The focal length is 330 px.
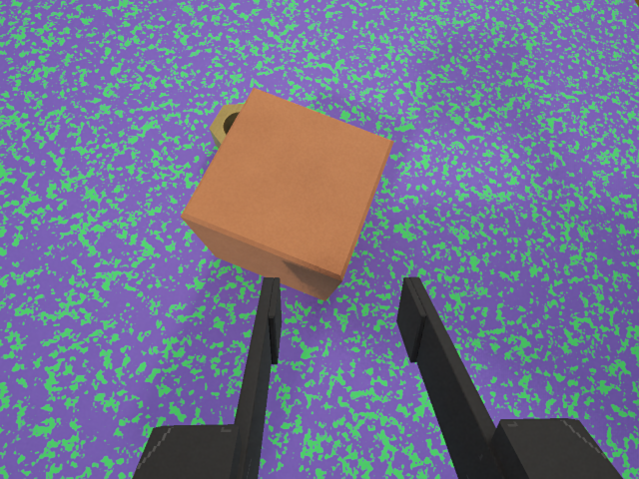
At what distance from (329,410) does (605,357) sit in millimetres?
130

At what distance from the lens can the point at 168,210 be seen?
0.158 m

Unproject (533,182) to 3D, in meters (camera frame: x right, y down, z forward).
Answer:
(0.115, -0.031, 0.180)

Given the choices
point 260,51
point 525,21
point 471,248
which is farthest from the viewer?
point 525,21

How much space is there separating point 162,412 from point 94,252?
0.248 feet

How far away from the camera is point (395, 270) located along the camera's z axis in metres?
0.159

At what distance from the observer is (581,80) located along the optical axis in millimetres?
204

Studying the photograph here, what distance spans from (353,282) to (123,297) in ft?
0.334

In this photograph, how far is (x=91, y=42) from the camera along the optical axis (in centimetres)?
18.3

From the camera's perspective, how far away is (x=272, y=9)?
20.0cm

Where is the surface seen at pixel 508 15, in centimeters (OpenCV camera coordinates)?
(12.2, -14.5, 21.5)

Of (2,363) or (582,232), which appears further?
(582,232)

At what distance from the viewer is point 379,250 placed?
0.161 meters

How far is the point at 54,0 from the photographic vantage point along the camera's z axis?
0.189 m

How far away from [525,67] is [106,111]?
0.789ft

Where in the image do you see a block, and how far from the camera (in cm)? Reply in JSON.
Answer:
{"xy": [289, 194], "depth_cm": 10.7}

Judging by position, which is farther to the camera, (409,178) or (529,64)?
(529,64)

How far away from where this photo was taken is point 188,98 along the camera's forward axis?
177 millimetres
